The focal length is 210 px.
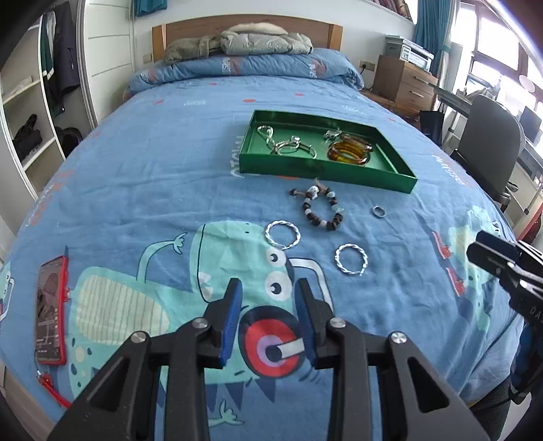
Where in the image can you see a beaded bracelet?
(321, 207)

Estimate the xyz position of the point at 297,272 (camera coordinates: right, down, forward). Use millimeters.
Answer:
(30, 46, 211)

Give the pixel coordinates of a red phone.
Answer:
(51, 315)

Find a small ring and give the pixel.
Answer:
(378,211)

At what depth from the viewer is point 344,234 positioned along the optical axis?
0.797 ft

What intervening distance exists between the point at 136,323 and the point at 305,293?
17.5 cm

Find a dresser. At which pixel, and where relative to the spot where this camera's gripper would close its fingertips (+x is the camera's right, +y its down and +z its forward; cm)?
(403,84), offset (114.9, -126.0, 104.3)

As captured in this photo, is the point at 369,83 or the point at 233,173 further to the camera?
the point at 369,83

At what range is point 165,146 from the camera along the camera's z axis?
1.184 ft

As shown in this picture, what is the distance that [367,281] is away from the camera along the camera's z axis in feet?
0.68

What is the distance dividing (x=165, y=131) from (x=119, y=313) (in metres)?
0.42

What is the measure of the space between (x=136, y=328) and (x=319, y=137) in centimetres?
45.3

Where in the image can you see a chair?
(489, 145)

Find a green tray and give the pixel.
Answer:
[325, 169]

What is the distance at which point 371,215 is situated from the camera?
0.26 metres

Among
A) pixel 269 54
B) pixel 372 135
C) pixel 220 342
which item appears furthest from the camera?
pixel 269 54

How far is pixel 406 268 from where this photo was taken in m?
0.21

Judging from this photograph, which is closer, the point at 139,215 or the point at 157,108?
the point at 139,215

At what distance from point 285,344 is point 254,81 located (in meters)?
1.10

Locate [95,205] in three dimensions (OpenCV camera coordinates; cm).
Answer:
(-28.9, -3.9, 25.6)

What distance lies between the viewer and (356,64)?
137.3 cm

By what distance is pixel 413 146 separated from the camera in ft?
1.57

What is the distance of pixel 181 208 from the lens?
0.831 ft
